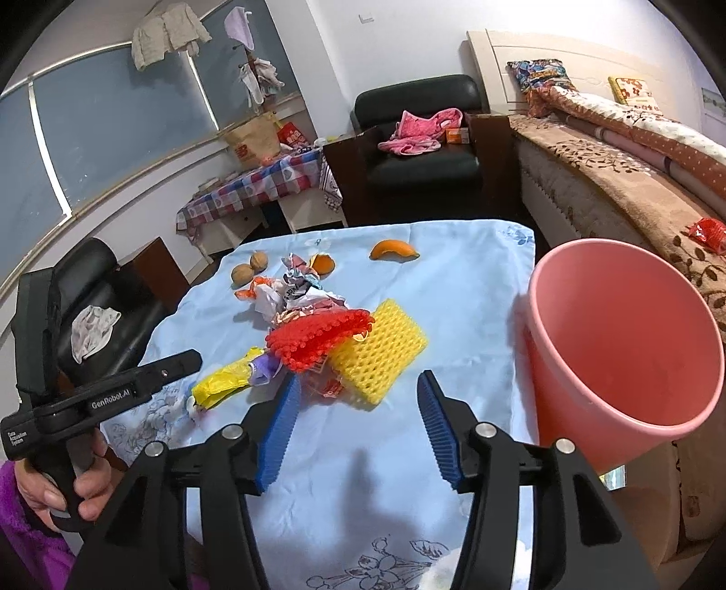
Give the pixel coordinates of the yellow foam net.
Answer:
(379, 352)

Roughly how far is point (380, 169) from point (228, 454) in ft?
4.577

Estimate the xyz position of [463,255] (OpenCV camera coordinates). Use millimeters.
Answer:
(125, -64, 319)

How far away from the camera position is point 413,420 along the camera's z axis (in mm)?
191

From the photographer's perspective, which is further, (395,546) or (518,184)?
(518,184)

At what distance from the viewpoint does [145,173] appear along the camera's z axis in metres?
1.390

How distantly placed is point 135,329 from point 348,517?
1.161 metres

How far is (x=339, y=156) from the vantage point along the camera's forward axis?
1224 millimetres

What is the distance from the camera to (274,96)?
62.19 inches

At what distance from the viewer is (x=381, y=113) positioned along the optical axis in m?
1.436

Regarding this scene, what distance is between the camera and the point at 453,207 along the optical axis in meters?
1.253

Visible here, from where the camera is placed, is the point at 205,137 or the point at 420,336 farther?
the point at 205,137

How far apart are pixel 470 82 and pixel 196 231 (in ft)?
7.159

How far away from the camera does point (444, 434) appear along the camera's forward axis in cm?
8.0

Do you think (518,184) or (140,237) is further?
(140,237)

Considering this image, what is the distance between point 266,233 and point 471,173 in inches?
60.54

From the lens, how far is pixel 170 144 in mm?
1539

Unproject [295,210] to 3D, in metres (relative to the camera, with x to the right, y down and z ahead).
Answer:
(-0.398, -0.595, 1.592)
